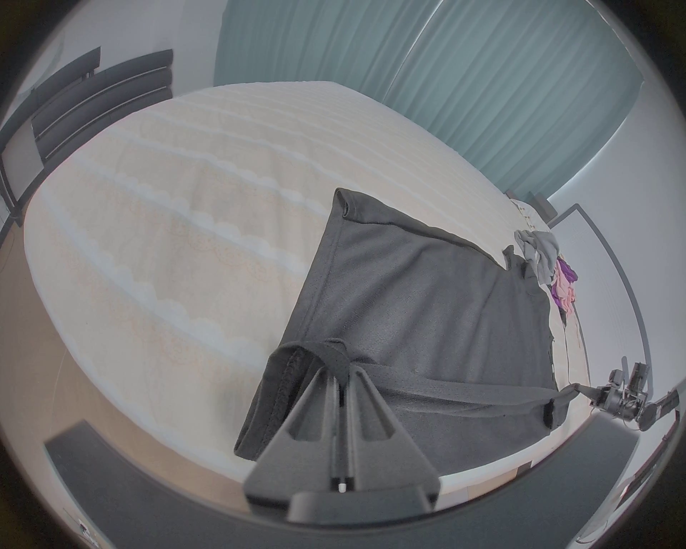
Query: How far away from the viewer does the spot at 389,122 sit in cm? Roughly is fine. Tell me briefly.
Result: Around 60 centimetres.
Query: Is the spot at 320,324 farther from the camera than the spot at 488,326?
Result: Nope.
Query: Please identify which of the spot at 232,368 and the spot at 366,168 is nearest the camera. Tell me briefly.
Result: Looks like the spot at 232,368.
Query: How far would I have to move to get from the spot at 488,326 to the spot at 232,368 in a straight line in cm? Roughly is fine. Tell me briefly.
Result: 28 centimetres
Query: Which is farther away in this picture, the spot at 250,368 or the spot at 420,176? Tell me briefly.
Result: The spot at 420,176, I'd say.
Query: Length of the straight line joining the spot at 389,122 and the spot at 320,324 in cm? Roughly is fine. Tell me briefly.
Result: Roughly 82 centimetres.
